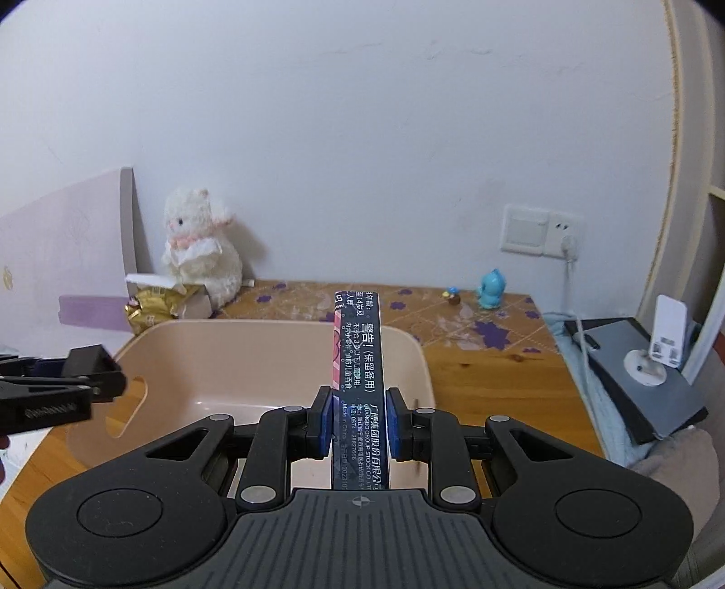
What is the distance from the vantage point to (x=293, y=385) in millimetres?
362

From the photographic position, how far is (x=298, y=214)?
1.993 feet

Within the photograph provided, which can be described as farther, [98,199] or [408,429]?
[98,199]

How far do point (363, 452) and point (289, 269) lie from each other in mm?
602

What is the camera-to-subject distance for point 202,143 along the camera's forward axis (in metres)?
0.544

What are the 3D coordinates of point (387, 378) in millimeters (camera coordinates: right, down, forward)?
(25, 62, 340)

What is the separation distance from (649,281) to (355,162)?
2.274 feet

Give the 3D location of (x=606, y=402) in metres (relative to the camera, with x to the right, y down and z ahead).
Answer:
(0.402, 0.140, 0.439)

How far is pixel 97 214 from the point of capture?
57.6cm

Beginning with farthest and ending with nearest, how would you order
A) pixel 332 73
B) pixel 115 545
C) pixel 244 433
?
pixel 332 73, pixel 244 433, pixel 115 545

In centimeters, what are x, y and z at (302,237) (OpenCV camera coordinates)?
(-11.5, -15.5, 63.2)

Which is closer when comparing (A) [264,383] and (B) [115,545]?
(B) [115,545]

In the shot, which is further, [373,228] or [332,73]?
[373,228]

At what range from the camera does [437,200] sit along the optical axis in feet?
1.852

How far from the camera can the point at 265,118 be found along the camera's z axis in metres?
0.514

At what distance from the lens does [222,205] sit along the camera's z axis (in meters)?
0.537

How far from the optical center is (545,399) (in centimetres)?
38.6

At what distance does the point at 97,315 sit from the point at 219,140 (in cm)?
53.7

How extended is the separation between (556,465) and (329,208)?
23.35 inches

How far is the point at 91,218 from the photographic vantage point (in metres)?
0.580

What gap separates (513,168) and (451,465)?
23.14 inches

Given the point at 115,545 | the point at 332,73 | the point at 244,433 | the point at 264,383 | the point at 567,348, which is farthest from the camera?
the point at 567,348

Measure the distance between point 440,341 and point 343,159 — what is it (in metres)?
0.349
